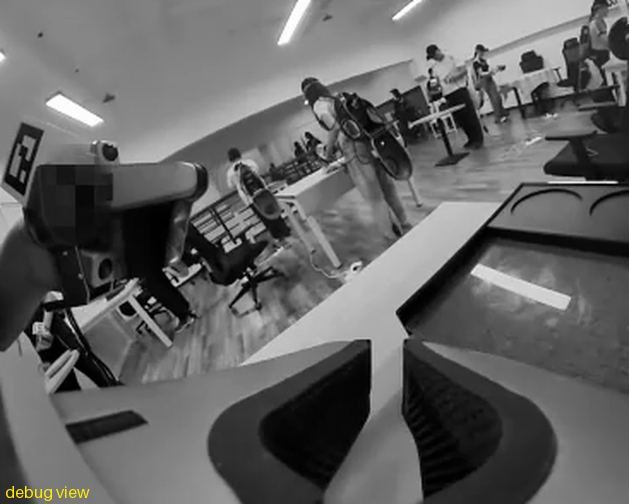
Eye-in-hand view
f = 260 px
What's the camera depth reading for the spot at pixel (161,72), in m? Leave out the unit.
3.76
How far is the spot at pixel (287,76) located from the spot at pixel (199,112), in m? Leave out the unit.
1.78
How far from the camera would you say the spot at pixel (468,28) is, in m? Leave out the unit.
3.54
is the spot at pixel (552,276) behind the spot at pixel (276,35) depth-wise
no
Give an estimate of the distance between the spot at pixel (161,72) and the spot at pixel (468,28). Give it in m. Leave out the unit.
6.03
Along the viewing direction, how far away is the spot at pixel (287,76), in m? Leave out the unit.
4.47
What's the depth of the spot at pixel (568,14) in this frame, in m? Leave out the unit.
1.88
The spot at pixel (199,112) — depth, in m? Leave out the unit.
4.32
